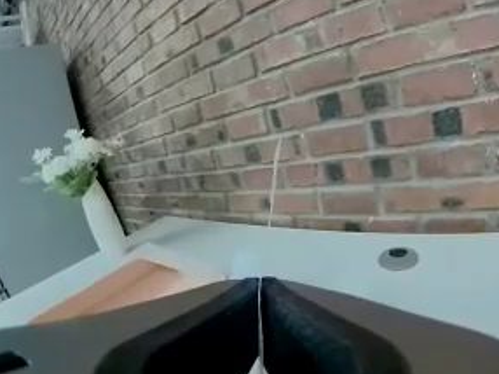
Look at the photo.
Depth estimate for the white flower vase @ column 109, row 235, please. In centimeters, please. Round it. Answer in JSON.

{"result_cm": 59}

